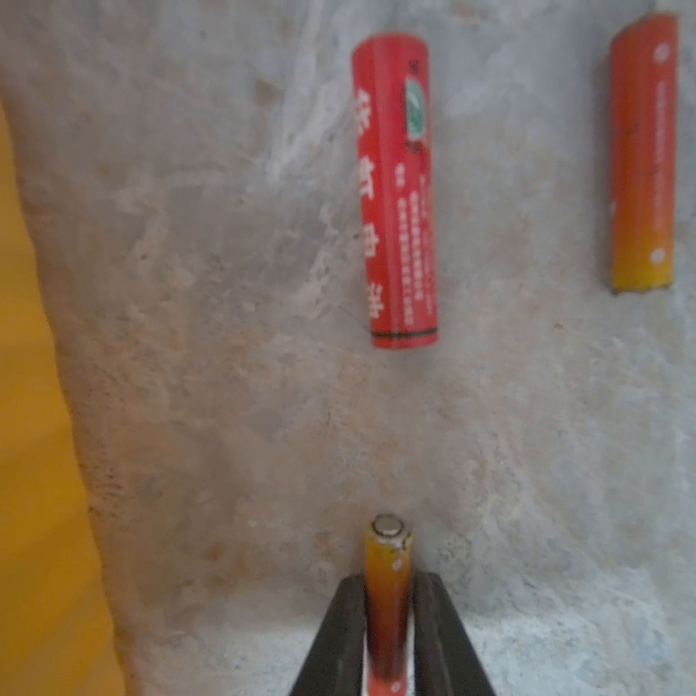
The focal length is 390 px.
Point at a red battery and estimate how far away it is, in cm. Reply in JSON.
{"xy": [392, 56], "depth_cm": 6.5}
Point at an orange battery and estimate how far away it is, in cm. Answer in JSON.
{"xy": [644, 47], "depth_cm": 6.9}
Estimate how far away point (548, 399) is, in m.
0.090
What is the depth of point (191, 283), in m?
0.083
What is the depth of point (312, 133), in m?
0.077
